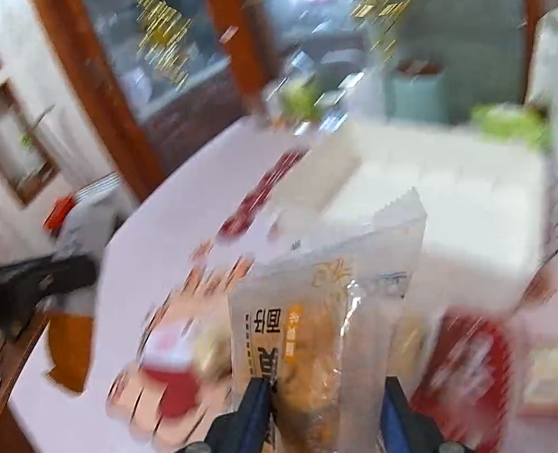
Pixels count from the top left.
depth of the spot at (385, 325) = 0.100 metres.
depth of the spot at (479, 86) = 0.593 metres.
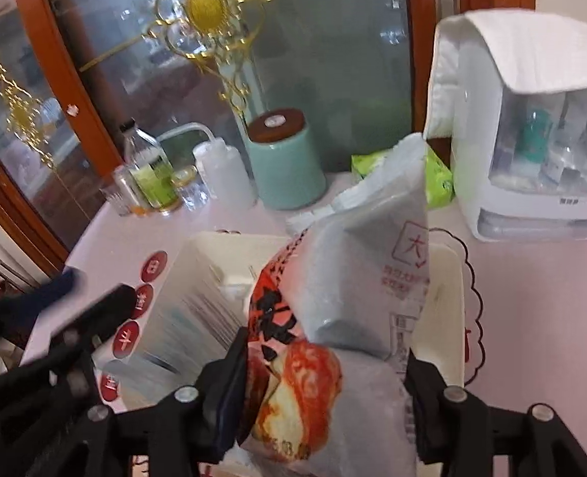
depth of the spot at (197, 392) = 0.078 metres.
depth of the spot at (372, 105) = 0.482 metres.
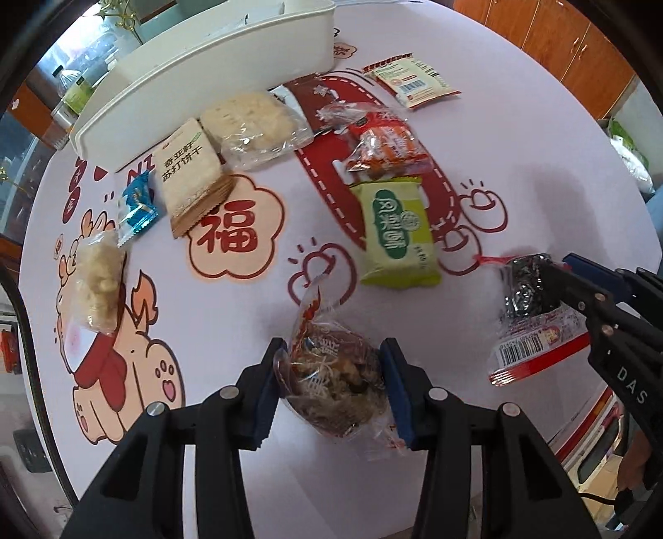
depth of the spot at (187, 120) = 0.201 metres.
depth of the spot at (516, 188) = 0.164 metres.
